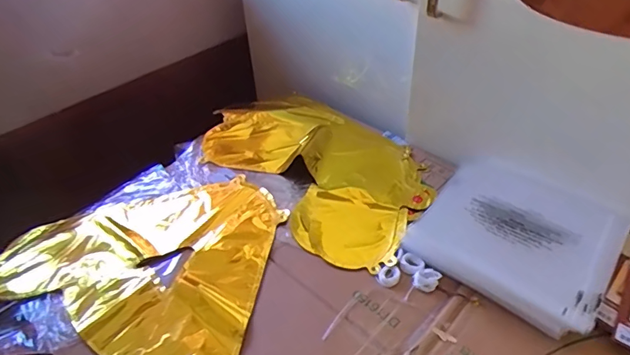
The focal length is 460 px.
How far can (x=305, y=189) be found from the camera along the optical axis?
686 mm

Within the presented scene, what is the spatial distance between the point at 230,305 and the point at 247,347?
0.06m

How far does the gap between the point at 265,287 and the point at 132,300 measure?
164 mm

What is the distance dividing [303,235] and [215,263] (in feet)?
0.40

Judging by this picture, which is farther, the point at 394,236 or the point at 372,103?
the point at 372,103

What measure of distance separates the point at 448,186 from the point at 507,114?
12.9cm

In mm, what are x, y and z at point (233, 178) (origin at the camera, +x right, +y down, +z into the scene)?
(-125, 2, 703)

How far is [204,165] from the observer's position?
0.74 m

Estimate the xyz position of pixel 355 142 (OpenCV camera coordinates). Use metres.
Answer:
(0.068, -0.058, 0.760)

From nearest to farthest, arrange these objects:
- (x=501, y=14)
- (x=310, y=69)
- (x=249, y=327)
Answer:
(x=249, y=327) < (x=501, y=14) < (x=310, y=69)

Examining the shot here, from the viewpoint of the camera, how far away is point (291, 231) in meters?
0.63

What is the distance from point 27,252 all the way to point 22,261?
0.02m

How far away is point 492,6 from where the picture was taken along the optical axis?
58.9cm

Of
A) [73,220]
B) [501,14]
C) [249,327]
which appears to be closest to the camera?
[249,327]

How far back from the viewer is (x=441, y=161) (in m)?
0.74

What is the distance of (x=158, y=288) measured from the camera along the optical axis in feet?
1.87

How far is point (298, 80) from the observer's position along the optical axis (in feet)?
4.34

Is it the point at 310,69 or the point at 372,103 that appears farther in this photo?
the point at 310,69

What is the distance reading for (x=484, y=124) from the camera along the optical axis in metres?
0.68

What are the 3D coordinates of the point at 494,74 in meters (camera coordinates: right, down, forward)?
(0.248, -0.142, 0.635)

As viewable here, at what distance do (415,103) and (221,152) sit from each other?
329 mm

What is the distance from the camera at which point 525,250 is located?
569 mm

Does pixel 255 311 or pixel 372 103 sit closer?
pixel 255 311
